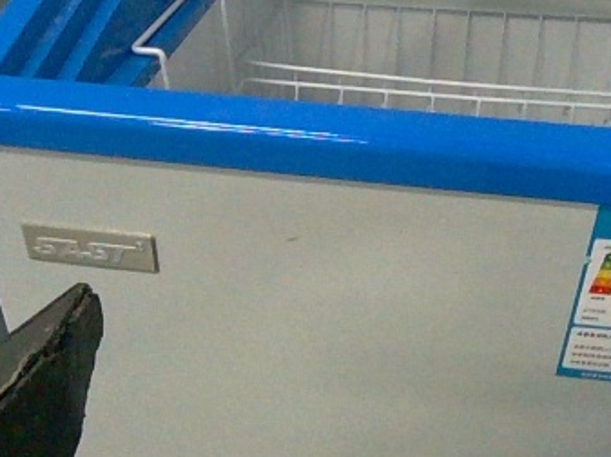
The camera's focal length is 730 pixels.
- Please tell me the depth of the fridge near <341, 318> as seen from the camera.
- approx. 36.8 centimeters
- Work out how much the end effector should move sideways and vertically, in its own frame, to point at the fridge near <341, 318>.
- right: 0.1 centimeters / down: 18.2 centimeters
